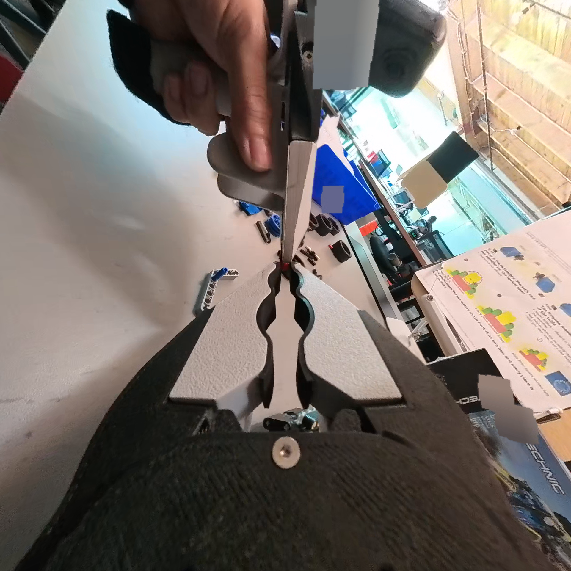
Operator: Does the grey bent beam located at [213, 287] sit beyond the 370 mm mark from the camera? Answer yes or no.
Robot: no
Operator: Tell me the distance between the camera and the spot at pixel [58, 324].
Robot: As far as I can tell, the spot at pixel [58, 324] is 123 mm from the camera.
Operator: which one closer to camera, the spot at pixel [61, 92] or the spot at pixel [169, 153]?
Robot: Comparing the spot at pixel [61, 92] and the spot at pixel [169, 153], the smaller distance from the camera belongs to the spot at pixel [61, 92].
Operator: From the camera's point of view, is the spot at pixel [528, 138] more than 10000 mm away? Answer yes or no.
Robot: no
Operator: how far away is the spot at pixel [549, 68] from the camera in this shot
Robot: As far as I can tell, the spot at pixel [549, 68] is 3476 mm from the camera.
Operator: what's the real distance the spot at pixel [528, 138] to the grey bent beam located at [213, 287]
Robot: Between the spot at pixel [528, 138] and the grey bent beam located at [213, 287], the distance is 7079 mm.
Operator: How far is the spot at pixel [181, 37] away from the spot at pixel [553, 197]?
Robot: The distance from the spot at pixel [181, 37] to the spot at pixel [553, 197] is 6971 mm.
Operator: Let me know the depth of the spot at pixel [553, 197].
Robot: The spot at pixel [553, 197] is at a depth of 4565 mm.
